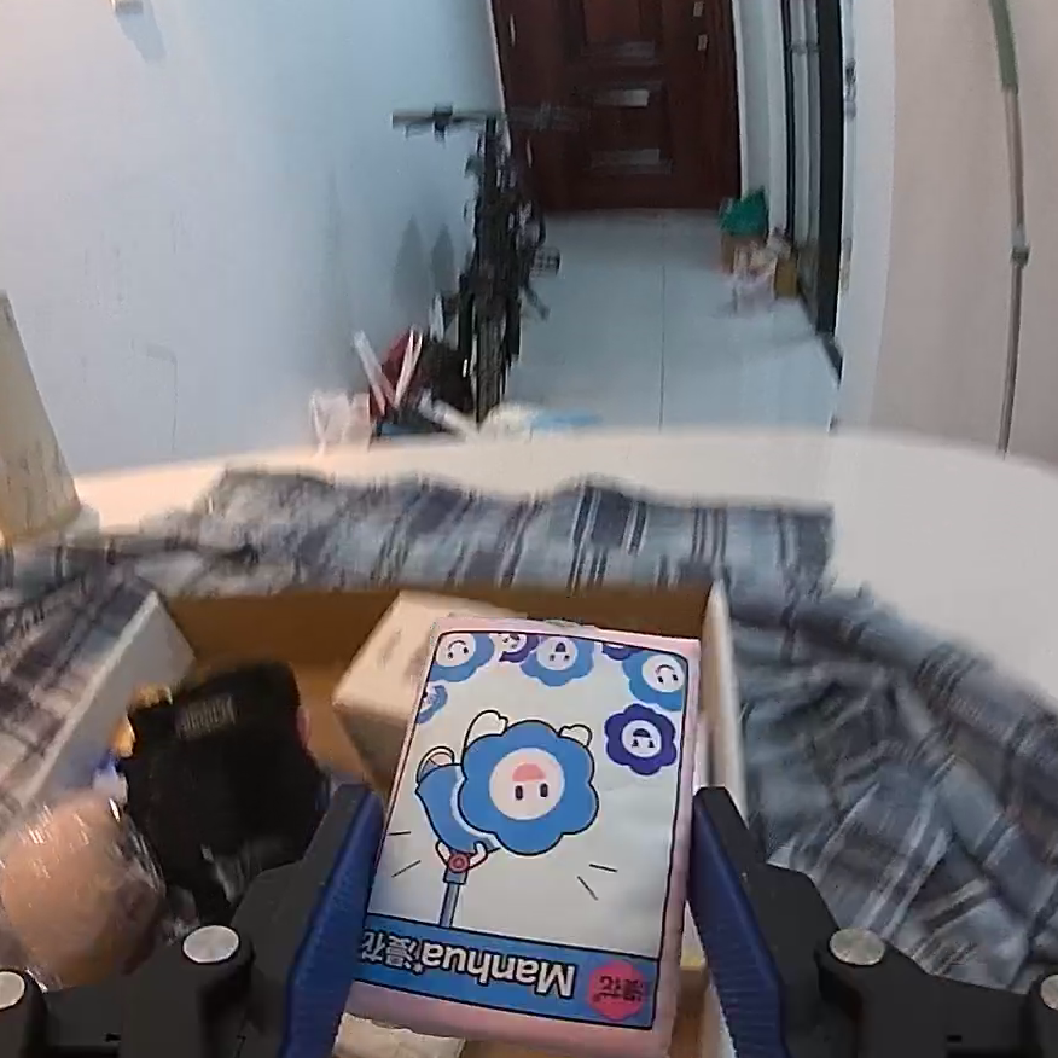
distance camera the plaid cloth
0.202 m.
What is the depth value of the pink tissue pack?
0.100 m.
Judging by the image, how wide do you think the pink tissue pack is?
0.045 m.
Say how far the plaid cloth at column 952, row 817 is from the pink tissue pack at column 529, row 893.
0.171 m.
